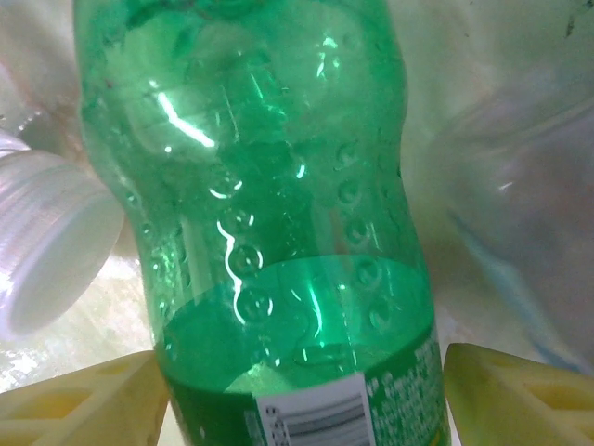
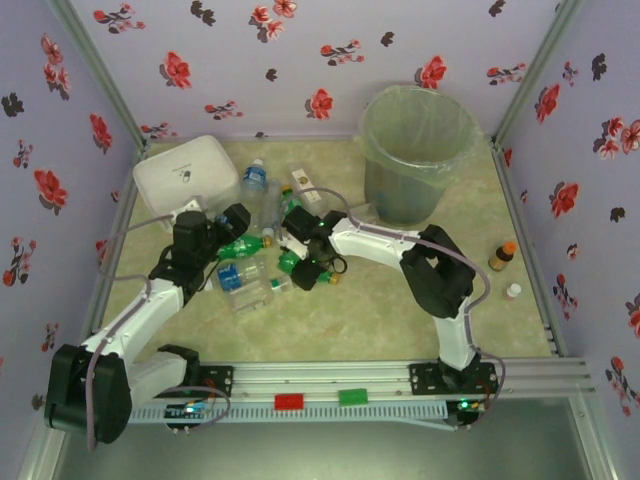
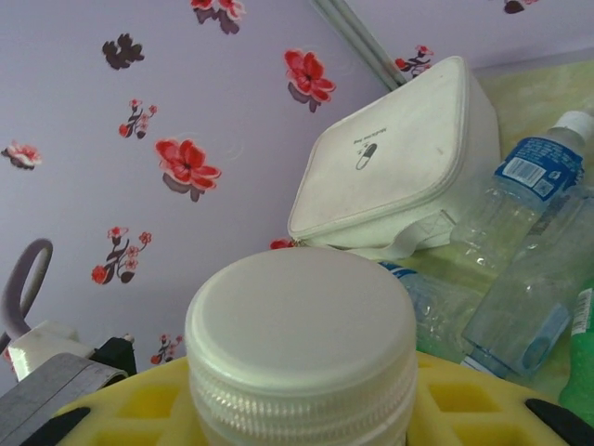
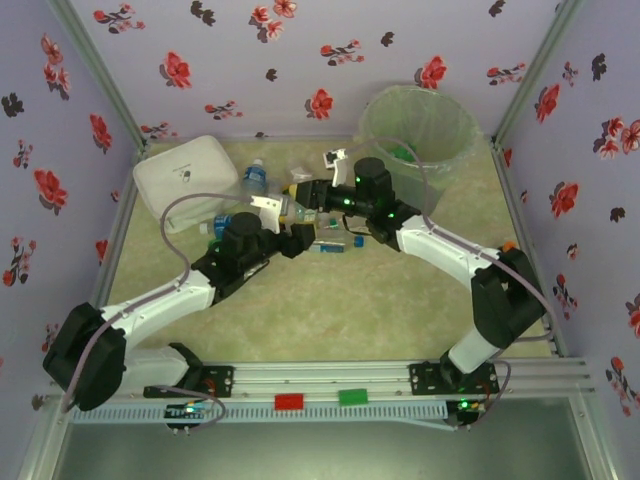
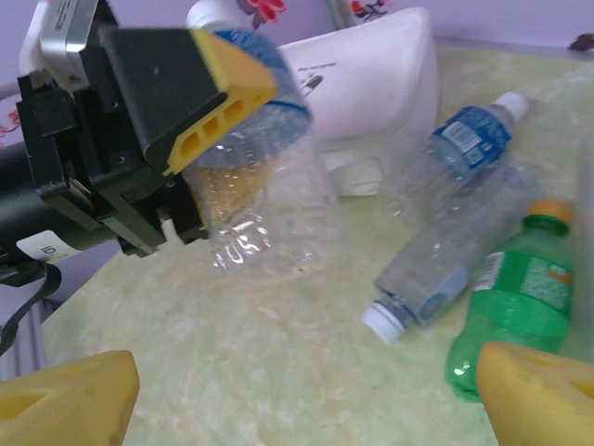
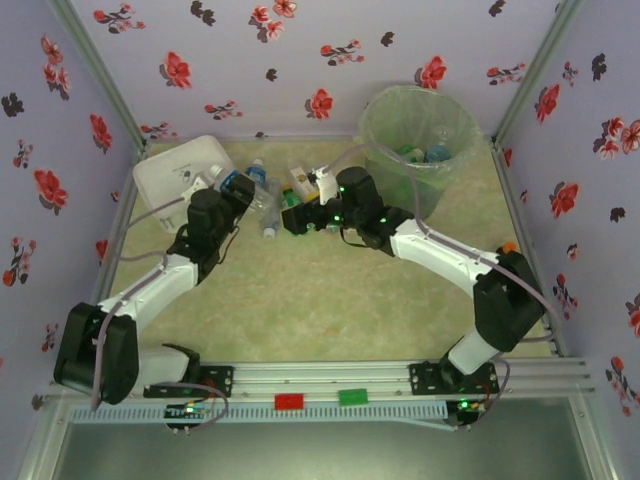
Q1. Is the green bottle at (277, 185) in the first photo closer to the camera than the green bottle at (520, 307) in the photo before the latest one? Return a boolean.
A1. True

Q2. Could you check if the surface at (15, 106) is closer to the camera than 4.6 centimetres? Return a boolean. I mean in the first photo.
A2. False

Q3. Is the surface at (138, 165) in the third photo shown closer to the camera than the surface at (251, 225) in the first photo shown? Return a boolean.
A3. False

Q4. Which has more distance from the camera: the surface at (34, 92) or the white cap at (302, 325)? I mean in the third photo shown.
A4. surface at (34, 92)

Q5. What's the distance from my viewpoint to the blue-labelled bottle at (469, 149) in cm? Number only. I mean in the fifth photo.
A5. 31.9

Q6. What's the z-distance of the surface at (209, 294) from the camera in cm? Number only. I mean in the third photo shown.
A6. 6.8

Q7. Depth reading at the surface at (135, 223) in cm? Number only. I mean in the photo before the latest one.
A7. 15.9

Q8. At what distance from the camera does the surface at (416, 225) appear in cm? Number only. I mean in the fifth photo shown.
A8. 34.9

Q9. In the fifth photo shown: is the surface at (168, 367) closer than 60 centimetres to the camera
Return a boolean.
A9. True

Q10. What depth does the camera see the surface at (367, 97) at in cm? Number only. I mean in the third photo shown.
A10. 72.1

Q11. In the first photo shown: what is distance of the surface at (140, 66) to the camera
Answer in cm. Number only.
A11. 8.3

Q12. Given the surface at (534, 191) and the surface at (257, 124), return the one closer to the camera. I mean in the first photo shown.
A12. surface at (257, 124)

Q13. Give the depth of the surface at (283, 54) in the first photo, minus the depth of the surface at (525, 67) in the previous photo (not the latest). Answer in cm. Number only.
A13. -33.7

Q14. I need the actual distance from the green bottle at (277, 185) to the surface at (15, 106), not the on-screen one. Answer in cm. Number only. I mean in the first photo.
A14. 8.5

